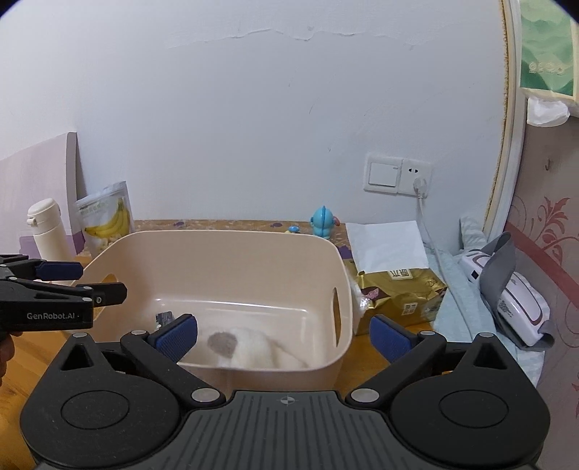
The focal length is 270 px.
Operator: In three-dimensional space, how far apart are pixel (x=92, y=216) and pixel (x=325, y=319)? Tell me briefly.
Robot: My estimate is 46.3cm.
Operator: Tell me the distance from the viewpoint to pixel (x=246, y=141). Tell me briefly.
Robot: Somewhere near 56.4cm.
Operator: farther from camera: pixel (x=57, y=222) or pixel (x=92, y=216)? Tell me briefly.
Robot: Pixel (x=92, y=216), it's more distant.
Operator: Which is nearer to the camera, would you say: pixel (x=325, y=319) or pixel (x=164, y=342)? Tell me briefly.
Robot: Looks like pixel (x=164, y=342).
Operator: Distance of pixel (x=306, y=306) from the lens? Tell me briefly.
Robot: Looks like 36.8cm.
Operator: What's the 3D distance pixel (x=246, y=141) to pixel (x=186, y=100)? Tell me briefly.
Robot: About 17.7cm.
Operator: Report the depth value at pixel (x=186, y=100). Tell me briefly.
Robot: I'd say 51.3cm.
